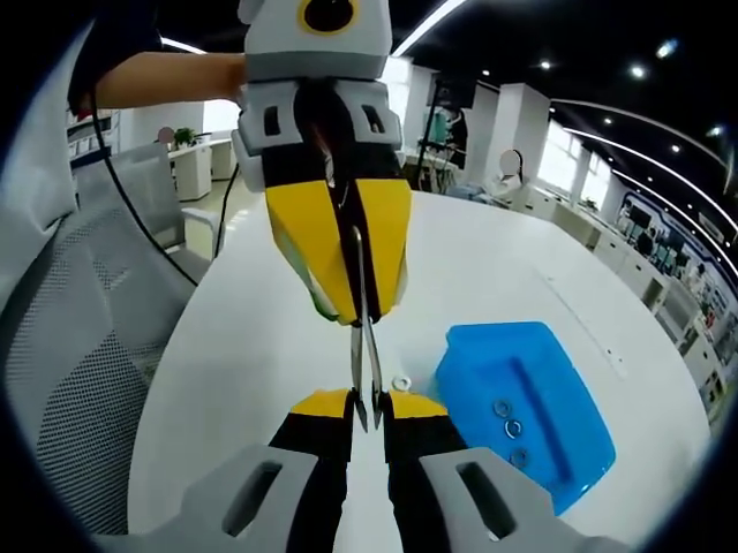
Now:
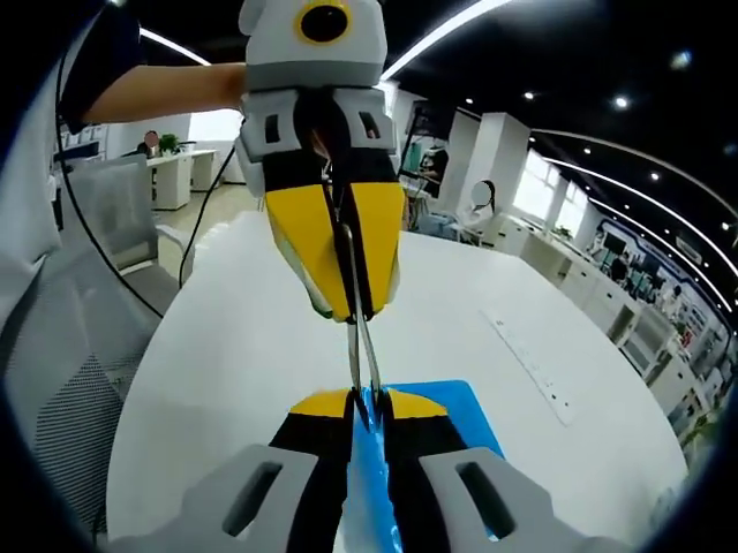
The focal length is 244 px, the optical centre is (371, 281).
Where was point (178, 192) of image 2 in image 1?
[199, 183]
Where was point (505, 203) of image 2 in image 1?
[531, 173]
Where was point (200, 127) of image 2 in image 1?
[212, 118]
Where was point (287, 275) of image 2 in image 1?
hidden
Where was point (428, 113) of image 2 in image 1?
[448, 84]
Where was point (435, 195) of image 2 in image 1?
[461, 166]
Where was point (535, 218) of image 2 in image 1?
[560, 190]
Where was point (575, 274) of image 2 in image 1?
[605, 245]
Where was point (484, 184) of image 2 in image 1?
[513, 153]
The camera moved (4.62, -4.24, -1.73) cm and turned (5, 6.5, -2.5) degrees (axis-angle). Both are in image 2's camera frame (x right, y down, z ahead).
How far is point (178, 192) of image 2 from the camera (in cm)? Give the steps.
In image 1: (199, 183)
Lens distortion: too large to triangulate
Depth by eye ≈ 227.8 cm
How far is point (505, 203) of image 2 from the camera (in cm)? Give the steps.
In image 1: (531, 173)
Lens distortion: too large to triangulate
Depth by eye ≈ 383.4 cm
